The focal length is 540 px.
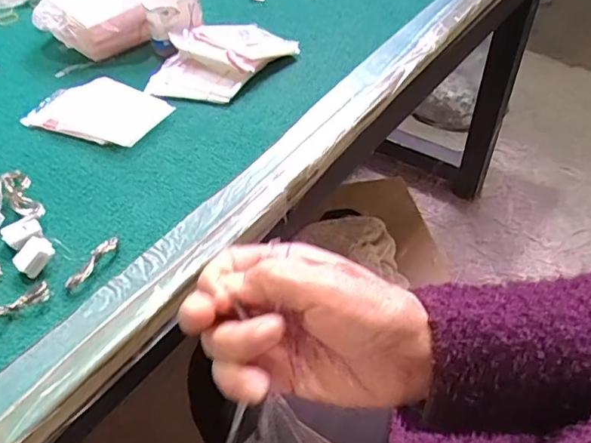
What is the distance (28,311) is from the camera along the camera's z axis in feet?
1.261

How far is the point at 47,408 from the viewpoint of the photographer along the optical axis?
0.341 metres

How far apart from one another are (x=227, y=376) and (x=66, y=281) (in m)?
0.203

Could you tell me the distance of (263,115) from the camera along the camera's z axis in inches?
21.57

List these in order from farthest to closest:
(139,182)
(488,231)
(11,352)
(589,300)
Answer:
(488,231)
(139,182)
(11,352)
(589,300)

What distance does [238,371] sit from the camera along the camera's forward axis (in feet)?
0.833

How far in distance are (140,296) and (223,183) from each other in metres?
0.134

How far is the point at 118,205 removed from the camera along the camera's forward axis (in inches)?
18.18

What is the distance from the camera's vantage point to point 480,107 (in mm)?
1144

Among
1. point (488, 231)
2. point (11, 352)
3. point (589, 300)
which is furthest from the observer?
point (488, 231)

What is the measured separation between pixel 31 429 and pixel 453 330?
264 millimetres

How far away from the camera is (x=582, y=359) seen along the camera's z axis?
10.47 inches

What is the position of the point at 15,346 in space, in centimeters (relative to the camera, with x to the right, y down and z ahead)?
(-19.4, 8.7, 36.9)

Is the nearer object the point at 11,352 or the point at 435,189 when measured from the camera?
the point at 11,352

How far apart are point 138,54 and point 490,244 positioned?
87.2cm

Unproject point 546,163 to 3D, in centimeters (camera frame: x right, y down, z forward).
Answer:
(64.0, -14.8, 137.4)

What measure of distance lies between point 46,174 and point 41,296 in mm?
147

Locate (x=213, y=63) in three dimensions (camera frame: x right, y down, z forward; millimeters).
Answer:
(-88, -171, 575)

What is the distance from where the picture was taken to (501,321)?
26.4cm

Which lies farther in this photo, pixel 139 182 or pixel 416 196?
pixel 416 196

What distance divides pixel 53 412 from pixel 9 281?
0.117m

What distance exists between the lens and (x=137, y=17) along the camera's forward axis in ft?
1.972

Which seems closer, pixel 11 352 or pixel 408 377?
pixel 408 377
